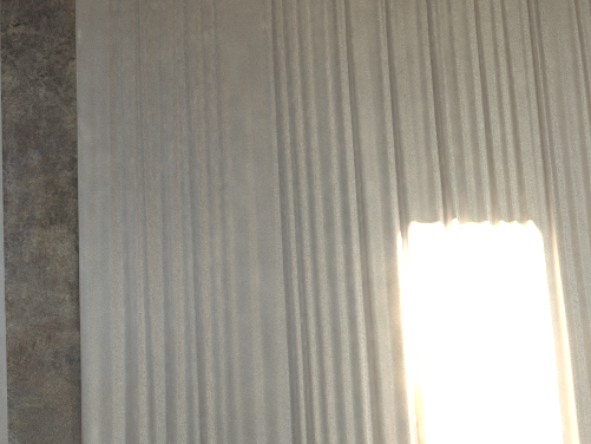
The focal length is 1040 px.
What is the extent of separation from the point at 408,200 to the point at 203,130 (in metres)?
2.76

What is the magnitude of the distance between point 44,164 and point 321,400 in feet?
14.9

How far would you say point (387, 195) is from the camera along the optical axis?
13580 millimetres

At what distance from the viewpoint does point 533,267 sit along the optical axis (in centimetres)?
1374

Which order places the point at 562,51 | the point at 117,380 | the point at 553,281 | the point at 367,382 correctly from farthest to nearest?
the point at 562,51
the point at 553,281
the point at 367,382
the point at 117,380

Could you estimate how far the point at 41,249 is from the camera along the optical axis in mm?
12568

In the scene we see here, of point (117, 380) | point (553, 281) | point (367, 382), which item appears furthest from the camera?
point (553, 281)

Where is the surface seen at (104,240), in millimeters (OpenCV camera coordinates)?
(-2338, 217, 12603)

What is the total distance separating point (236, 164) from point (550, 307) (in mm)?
4420

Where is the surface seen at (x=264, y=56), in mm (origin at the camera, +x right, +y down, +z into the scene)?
(-416, -2117, 13746)

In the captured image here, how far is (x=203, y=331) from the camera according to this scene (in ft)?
41.1

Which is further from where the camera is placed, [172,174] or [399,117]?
[399,117]

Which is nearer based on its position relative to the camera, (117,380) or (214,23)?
(117,380)

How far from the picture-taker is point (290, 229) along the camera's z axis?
13.1m

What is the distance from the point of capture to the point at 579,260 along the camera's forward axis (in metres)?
13.9

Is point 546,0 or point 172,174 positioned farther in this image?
point 546,0

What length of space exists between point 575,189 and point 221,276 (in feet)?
15.9

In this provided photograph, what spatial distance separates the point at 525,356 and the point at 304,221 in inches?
129

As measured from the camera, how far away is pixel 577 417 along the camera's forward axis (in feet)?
43.5

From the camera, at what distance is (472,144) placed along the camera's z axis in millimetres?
14057

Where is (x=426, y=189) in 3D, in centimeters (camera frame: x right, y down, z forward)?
(166, -39, 1374)

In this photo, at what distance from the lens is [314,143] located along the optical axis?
1356 centimetres

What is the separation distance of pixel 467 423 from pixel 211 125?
4.91 metres
